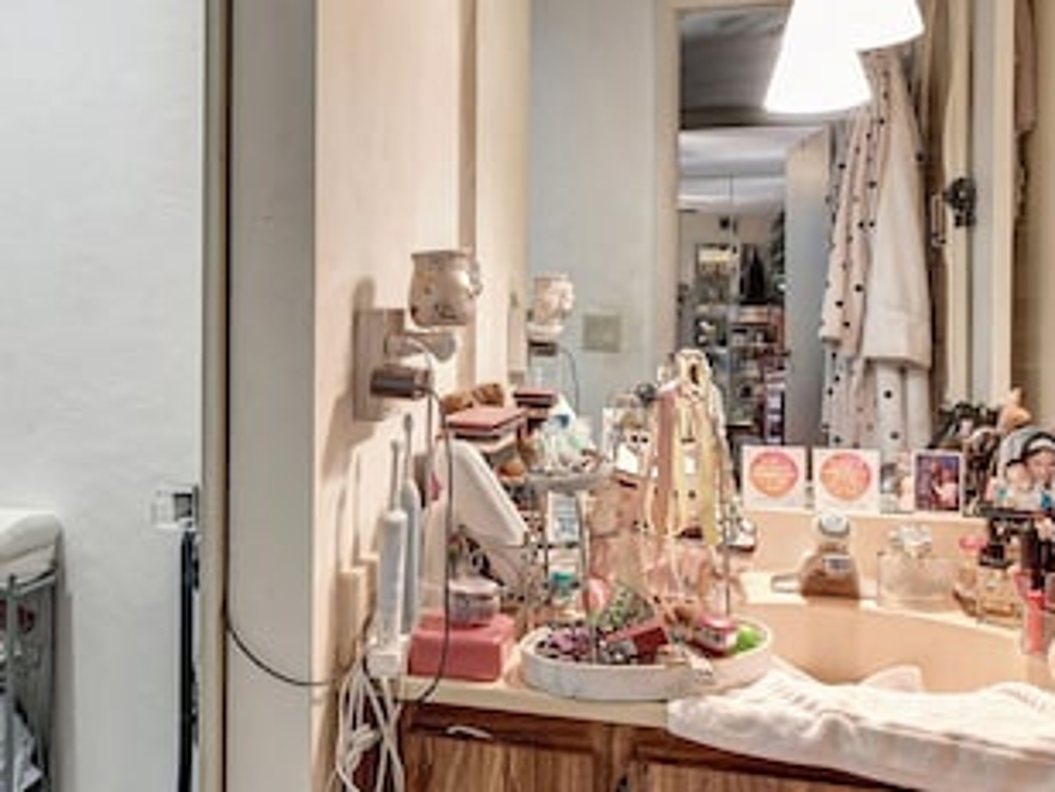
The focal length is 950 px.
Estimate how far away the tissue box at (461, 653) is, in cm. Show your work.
Endpoints: (407, 648), (513, 648)
Actual span ≈ 14.6 cm
Apparent span = 513 - 407 = 106 px
Depth = focal length · actual span / apparent span = 950 · 14.6 / 106 = 130.8 cm
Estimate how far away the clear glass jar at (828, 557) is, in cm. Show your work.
Endpoints: (828, 512), (828, 600)
Actual span ≈ 14.4 cm
Apparent span = 600 - 512 = 88 px
Depth = focal length · actual span / apparent span = 950 · 14.4 / 88 = 155.5 cm
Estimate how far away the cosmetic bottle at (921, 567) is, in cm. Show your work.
Endpoints: (915, 523), (915, 610)
Actual span ≈ 14.2 cm
Apparent span = 610 - 523 = 87 px
Depth = focal length · actual span / apparent span = 950 · 14.2 / 87 = 155.1 cm
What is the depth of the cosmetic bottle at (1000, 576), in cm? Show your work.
Endpoints: (999, 542), (998, 621)
Actual span ≈ 12.4 cm
Apparent span = √((999 - 998)² + (621 - 542)²) = 79 px
Depth = focal length · actual span / apparent span = 950 · 12.4 / 79 = 149.1 cm
